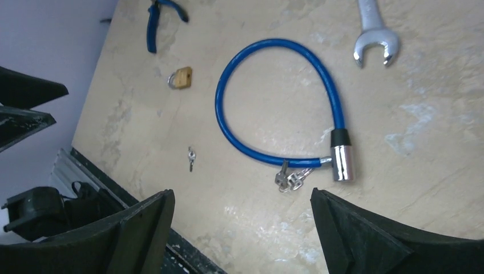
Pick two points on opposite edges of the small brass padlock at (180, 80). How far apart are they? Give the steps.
Real size ~ 3.8 cm
Edge pixels: (180, 68), (180, 88)
Size in the image = 88 - 68 = 20 px
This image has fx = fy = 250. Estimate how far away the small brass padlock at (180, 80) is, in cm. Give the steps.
Distance = focal length * real size / size in the image = 250 * 3.8 / 20 = 47.5 cm
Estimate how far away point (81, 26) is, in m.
0.659
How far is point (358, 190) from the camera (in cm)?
28.1
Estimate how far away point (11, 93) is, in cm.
32.1
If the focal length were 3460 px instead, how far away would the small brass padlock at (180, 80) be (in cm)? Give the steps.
Distance = focal length * real size / size in the image = 3460 * 3.8 / 20 = 657.4 cm
